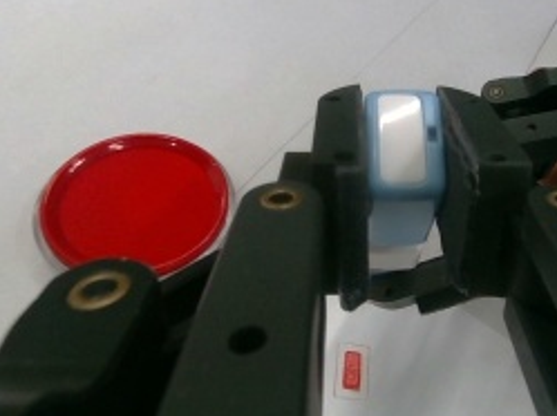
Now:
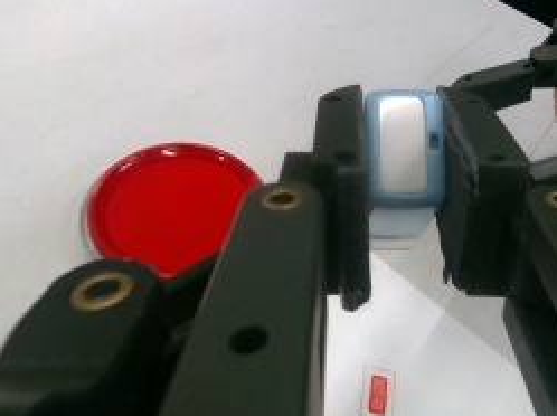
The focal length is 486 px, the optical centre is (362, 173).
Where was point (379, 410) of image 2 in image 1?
[353, 385]
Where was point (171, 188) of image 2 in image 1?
[125, 183]
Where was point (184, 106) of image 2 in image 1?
[137, 93]
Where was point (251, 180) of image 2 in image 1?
[210, 167]
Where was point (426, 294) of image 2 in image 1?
hidden
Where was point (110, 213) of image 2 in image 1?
[63, 214]
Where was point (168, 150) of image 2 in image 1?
[118, 144]
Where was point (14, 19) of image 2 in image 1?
out of view
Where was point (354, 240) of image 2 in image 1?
on the gripper
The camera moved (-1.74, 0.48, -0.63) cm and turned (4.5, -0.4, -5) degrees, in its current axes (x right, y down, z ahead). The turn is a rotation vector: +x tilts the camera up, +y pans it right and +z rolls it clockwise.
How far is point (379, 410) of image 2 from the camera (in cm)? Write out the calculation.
Same point in image 1: (353, 385)
Lens distortion: small
With the camera's turn undone = (353, 385) rotated by (-4.5, 0.4, 5) degrees = (335, 431)
Disparity in x = 335 - 379 = -44 px
Pixels from centre = 335 - 362 = -27 px
Depth = (focal length · move right - pixels from centre · move ahead) / disparity = (486 · (-1.74) - (-27) · (-0.63)) / (-44) = (-845.64 - 17.01) / (-44) = -862.65 / (-44) = 19.6 cm
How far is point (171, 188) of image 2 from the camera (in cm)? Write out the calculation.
Same point in image 1: (125, 183)
Lens distortion: small
With the camera's turn undone = (125, 183) rotated by (-4.5, 0.4, 5) degrees = (127, 201)
Disparity in x = 127 - 171 = -44 px
Pixels from centre = 127 - 362 = -235 px
Depth = (focal length · move right - pixels from centre · move ahead) / disparity = (486 · (-1.74) - (-235) · (-0.63)) / (-44) = (-845.64 - 148.05) / (-44) = -993.69 / (-44) = 22.6 cm
